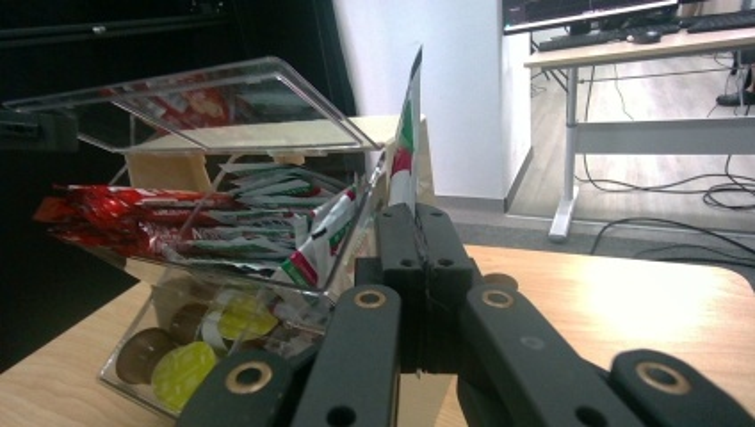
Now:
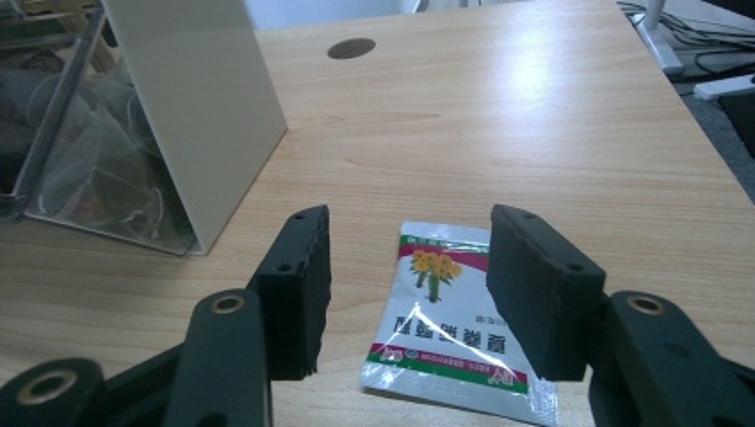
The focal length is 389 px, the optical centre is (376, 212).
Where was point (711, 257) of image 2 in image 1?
out of view
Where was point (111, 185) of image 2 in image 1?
out of view
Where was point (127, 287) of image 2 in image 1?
out of view
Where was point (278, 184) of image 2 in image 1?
out of view
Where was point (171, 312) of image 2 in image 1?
out of view
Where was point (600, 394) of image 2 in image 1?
on the gripper
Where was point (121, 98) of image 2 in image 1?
hidden
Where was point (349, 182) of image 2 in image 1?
out of view
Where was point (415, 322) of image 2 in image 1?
out of view
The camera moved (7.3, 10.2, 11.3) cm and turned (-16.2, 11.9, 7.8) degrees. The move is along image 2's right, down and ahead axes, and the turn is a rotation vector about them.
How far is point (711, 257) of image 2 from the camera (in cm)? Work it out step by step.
Match in image 1: out of view, so can't triangulate
Depth ≈ 16.6 cm
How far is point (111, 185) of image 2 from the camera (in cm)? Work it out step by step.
Match in image 1: out of view, so can't triangulate
Depth ≈ 16.9 cm
